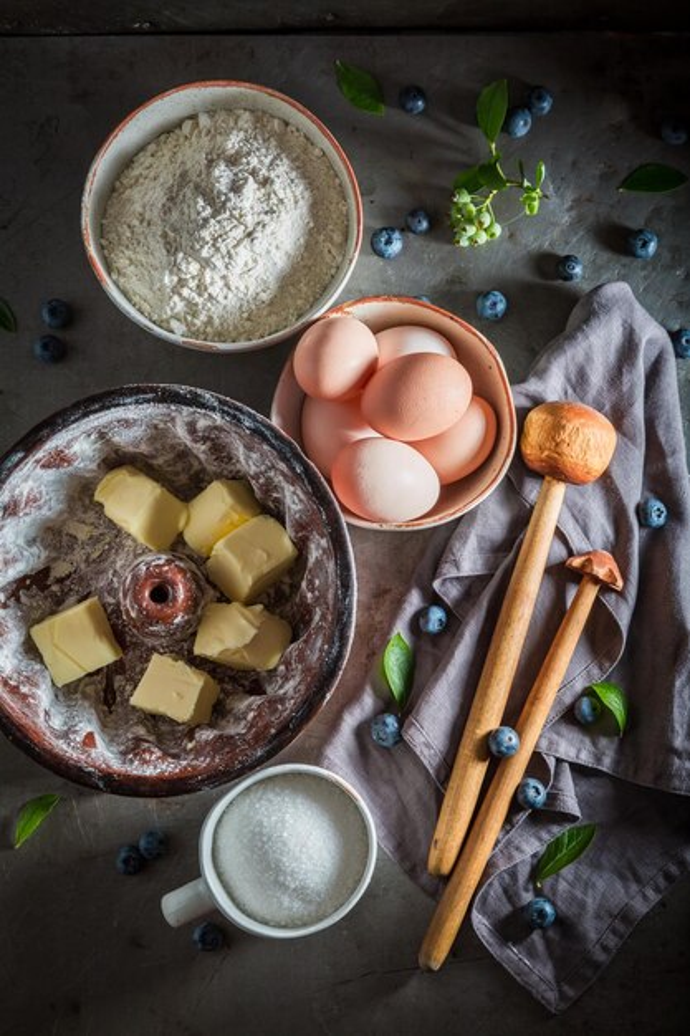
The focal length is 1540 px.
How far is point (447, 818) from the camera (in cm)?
80.2
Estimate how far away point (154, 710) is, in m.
0.751
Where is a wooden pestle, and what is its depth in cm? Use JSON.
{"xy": [560, 465], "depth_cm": 79.5}
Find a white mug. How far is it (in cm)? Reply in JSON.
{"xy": [217, 892], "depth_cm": 76.4}
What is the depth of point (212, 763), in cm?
71.8
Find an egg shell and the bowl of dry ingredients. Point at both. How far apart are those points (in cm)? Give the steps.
Egg shell: at (416, 396), depth ≈ 74.2 cm
Bowl of dry ingredients: at (220, 217), depth ≈ 77.3 cm
Difference across the image ≈ 13.4 cm
Depth difference = 77.3 - 74.2 = 3.1 cm
Total distance = sqrt(difference across the image^2 + depth difference^2) = sqrt(13.4^2 + 3.1^2) = 13.8 cm
